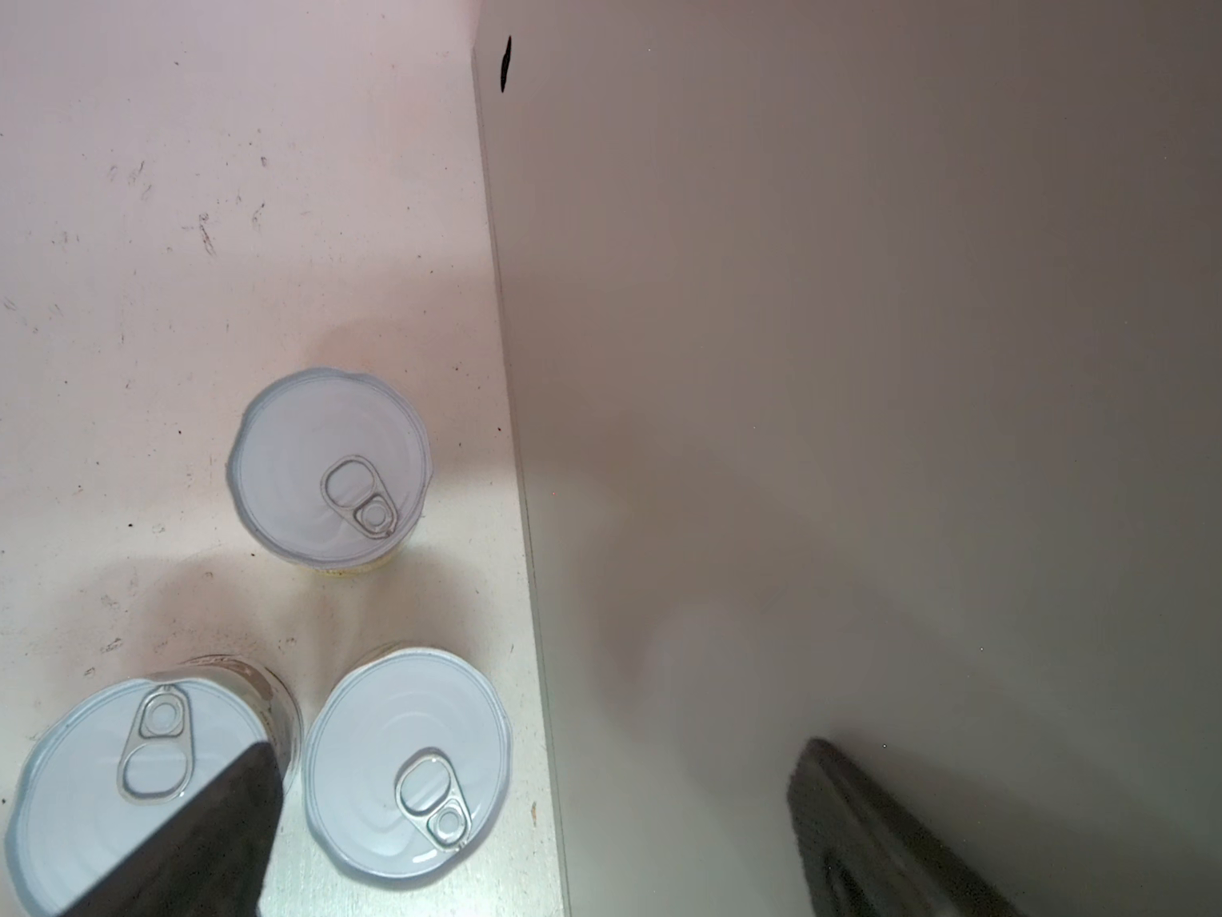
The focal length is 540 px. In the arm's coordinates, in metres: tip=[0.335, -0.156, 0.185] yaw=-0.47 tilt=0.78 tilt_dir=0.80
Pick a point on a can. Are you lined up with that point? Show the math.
Can: at (404, 774)
Spot straight below the gripper: (442, 702)
Offset right in the picture ≈ -0.013 m
Offset up in the picture ≈ -0.021 m
Picture right, in the arm's axes = (cos(yaw), sin(yaw)) = (cos(-0.47), sin(-0.47)) = (0.892, -0.453)
Picture up, in the arm's axes = (-sin(yaw), cos(yaw)) = (0.453, 0.892)
Move = offset right × picture right + offset up × picture up = -0.013 × (0.892, -0.453) + (-0.021) × (0.453, 0.892) = (-0.021, -0.013) m
New position = tip + move = (0.335, -0.156) + (-0.021, -0.013) = (0.314, -0.169) m
Length of the move = √((-0.021)² + (-0.013)²) = 0.025 m
Lined up (within 0.02 m)? 0.025 ≥ 0.02, so no
